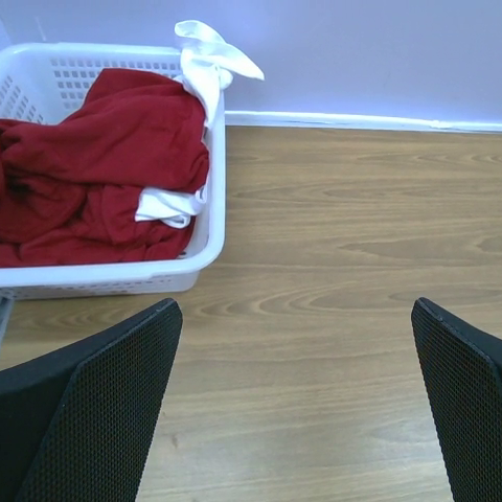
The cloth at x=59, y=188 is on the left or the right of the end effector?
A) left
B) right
A
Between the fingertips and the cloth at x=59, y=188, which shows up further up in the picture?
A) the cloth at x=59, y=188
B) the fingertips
A
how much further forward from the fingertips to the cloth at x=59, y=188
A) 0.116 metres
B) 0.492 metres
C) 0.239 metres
C
